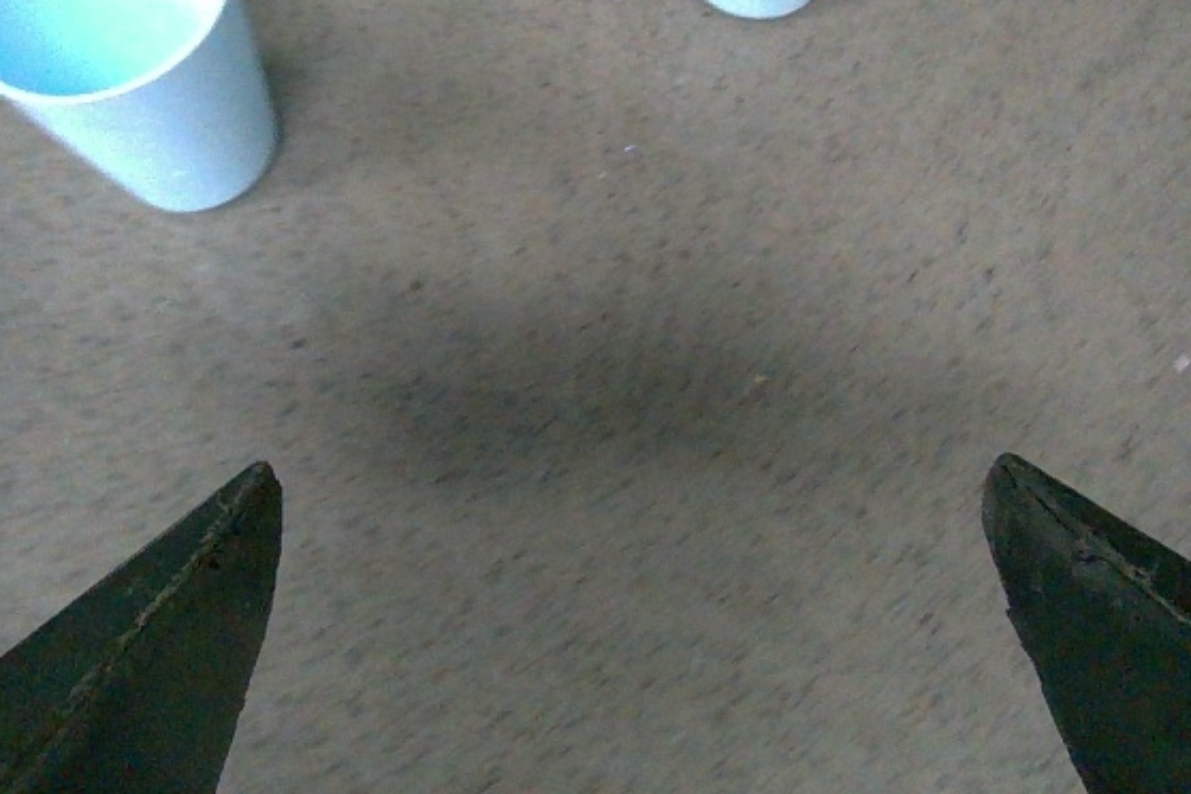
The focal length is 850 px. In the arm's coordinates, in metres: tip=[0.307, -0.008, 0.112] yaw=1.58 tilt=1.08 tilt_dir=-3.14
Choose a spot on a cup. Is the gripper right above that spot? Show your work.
Cup: at (97, 13)
Going straight down, the gripper lands at: (568, 672)
Gap right in the image ≈ -0.155 m
Gap up in the image ≈ 0.180 m
Image right, in the arm's axes = (cos(yaw), sin(yaw)) = (cos(1.58), sin(1.58)) = (-0.009, 1.000)
Image up, in the arm's axes = (-sin(yaw), cos(yaw)) = (-1.000, -0.009)
Move = gap right × image right + gap up × image up = -0.155 × (-0.009, 1.000) + 0.180 × (-1.000, -0.009) = (-0.179, -0.157) m
Target = tip + move = (0.307, -0.008) + (-0.179, -0.157) = (0.128, -0.165) m
Distance to move = √((-0.179)² + (-0.157)²) = 0.238 m
Lined up (within 0.02 m)? 0.238 ≥ 0.02, so no
